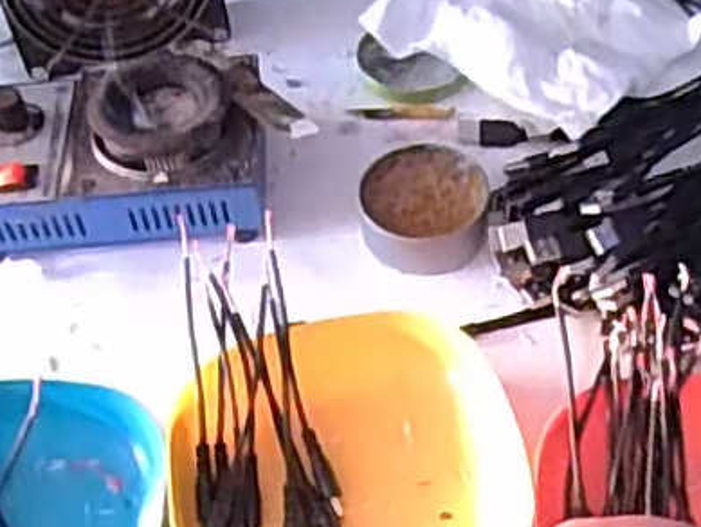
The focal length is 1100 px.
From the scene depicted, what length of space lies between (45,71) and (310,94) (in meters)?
0.156

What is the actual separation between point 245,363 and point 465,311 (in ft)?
0.357

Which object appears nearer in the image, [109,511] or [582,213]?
[109,511]

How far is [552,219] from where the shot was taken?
0.519m

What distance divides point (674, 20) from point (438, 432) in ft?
0.990

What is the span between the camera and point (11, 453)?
18.91 inches

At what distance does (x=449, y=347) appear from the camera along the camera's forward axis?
0.485m

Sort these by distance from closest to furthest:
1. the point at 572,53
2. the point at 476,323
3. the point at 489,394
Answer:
the point at 489,394, the point at 476,323, the point at 572,53

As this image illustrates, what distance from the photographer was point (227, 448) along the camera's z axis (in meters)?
0.467

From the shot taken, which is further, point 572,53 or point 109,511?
point 572,53

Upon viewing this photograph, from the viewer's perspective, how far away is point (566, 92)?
1.881 ft

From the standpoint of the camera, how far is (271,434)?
47.3 cm

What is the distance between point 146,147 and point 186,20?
12.7cm

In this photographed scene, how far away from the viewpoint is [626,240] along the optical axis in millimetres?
492

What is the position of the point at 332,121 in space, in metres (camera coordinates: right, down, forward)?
(-0.010, -0.079, 0.610)

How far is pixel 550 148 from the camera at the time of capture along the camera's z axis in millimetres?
561

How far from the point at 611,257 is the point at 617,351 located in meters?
0.048

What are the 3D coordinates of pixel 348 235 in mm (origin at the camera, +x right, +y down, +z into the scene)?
(-1, -14, 561)

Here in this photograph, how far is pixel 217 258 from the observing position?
1.638 ft

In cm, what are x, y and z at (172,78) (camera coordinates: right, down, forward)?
(-9.1, -9.4, 56.4)

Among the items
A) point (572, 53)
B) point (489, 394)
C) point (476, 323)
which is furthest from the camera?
point (572, 53)

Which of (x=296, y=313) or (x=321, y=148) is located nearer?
(x=296, y=313)

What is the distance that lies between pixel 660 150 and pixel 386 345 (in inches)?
7.30
